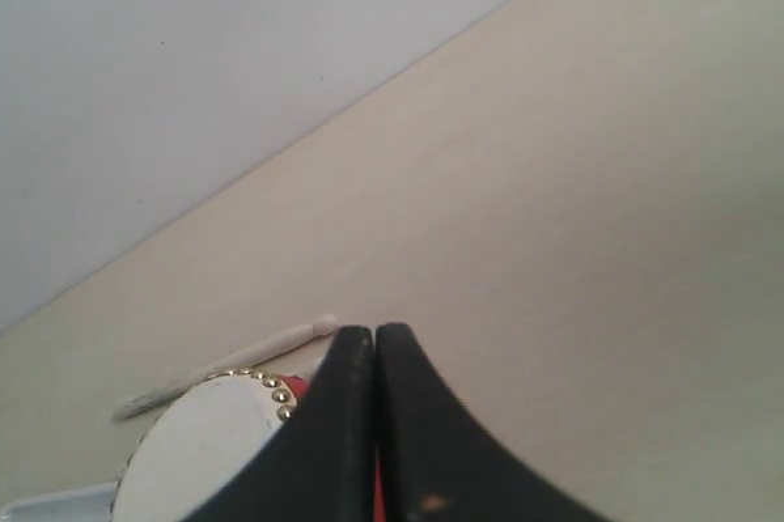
Where is the drum @ (202, 442) relative to my fingertips, in my own frame? Roughly is fine. Spell it out. Answer: Seventy-seven millimetres to the left, one hundred forty-six millimetres down and one hundred fifty-one millimetres forward.
